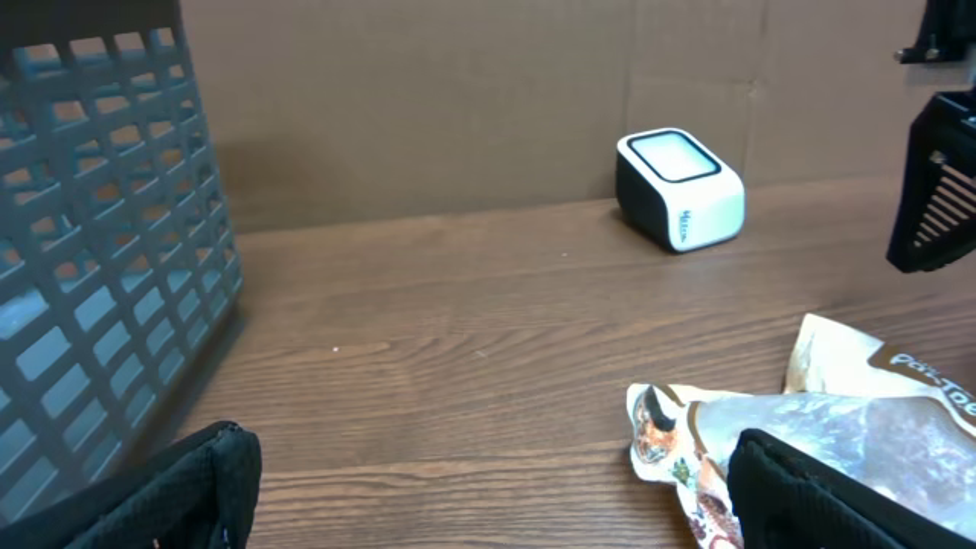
**Question:** fingertips—the snack bag at pixel [882, 424] distance? (Unit: centimeters) Tell me briefly.
**Answer:** Measured from the fingertips, the snack bag at pixel [882, 424] is 25.0cm away.

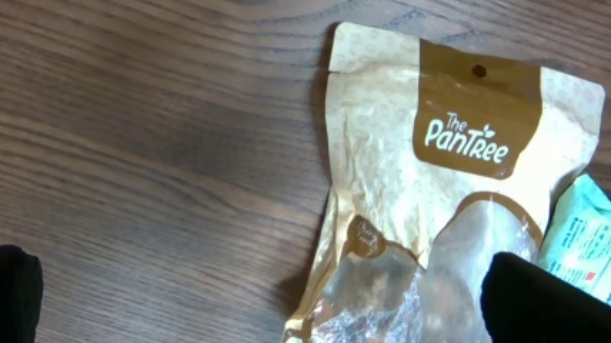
**Question:** fingertips—the brown snack pouch distance? (Unit: centimeters) Tell me briefly.
**Answer:** Measured from the fingertips, the brown snack pouch is 17.0cm away.

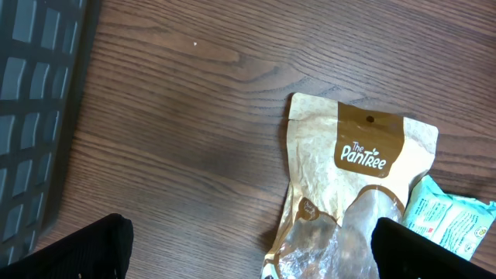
**Question:** fingertips—the brown snack pouch distance? (Unit: centimeters) Tell me briefly.
**Answer:** Measured from the fingertips, the brown snack pouch is 17.0cm away.

